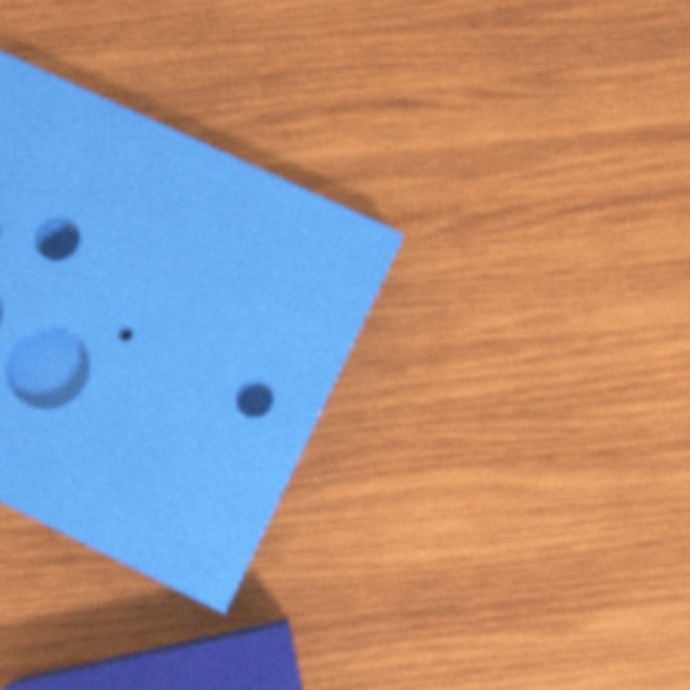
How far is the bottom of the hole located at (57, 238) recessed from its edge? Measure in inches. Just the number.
0.6
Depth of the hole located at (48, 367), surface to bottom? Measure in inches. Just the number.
0.3
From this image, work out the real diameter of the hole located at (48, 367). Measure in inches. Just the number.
1.3
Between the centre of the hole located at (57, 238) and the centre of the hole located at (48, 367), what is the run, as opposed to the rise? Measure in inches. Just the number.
2.1
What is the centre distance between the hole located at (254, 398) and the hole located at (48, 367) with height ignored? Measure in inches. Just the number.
3.2
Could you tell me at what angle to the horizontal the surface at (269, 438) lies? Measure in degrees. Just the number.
0
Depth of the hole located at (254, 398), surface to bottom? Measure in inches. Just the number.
0.5
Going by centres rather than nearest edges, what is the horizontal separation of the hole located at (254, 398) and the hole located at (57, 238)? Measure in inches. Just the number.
4.1
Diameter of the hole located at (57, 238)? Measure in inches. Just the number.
0.7
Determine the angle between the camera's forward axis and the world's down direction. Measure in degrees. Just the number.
12
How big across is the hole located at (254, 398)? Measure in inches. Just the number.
0.6
